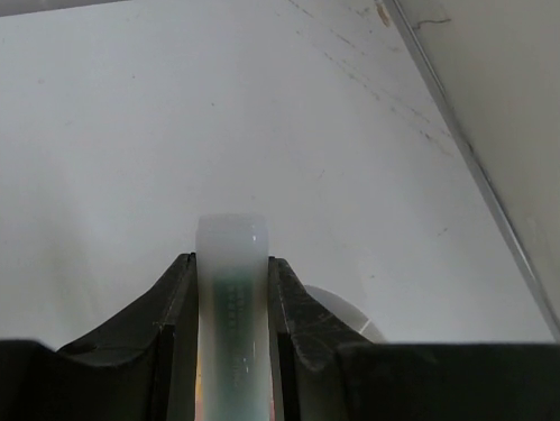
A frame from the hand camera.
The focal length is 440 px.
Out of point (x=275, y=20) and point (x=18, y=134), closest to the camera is point (x=18, y=134).
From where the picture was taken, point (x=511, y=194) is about 46.6cm away.
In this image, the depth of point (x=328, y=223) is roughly 38.7cm.
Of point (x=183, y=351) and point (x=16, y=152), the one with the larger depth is point (x=16, y=152).
